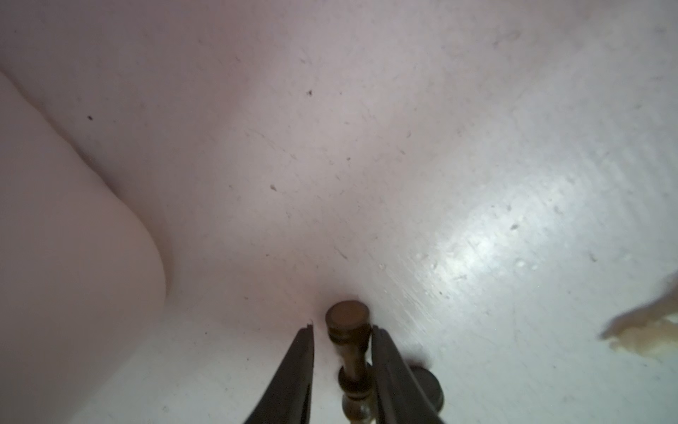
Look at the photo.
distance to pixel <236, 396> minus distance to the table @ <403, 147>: 1.5 in
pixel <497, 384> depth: 4.0 in
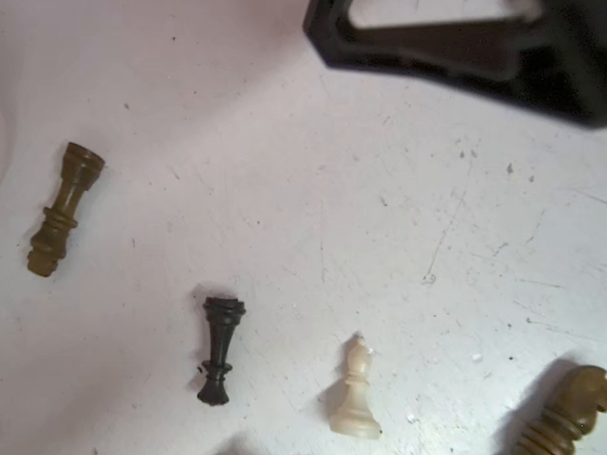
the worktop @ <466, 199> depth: 8.3 in
